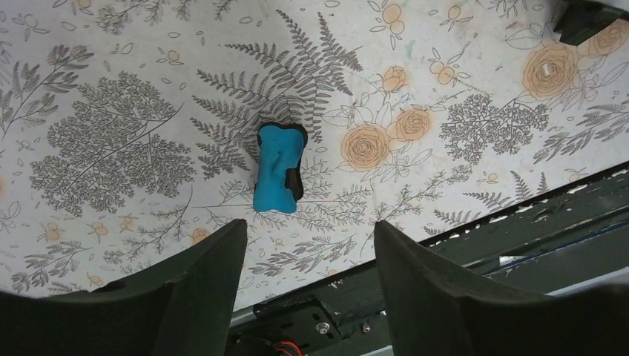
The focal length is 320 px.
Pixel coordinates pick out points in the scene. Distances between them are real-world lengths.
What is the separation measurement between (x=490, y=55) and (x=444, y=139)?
0.222 feet

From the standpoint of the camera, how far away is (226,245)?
11.4 centimetres

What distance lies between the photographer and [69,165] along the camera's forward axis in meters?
0.26

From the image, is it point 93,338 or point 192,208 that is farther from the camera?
point 192,208

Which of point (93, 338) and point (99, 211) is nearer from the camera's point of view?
point (93, 338)

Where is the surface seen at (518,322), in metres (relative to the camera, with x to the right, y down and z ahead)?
(0.031, 0.022, 0.048)

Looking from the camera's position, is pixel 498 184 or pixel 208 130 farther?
pixel 498 184

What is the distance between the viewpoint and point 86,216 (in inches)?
11.29

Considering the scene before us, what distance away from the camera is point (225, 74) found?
23.2cm

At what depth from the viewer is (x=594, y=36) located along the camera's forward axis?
0.22 m

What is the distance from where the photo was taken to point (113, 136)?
25.3 cm

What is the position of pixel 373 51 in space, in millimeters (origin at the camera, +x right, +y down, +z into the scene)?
(41, -92, 226)

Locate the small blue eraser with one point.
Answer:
(278, 169)

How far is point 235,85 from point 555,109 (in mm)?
248

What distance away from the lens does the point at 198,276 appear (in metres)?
0.09

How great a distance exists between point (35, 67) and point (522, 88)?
1.176 feet

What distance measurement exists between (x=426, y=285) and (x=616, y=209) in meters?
0.33

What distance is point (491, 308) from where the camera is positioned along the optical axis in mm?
50
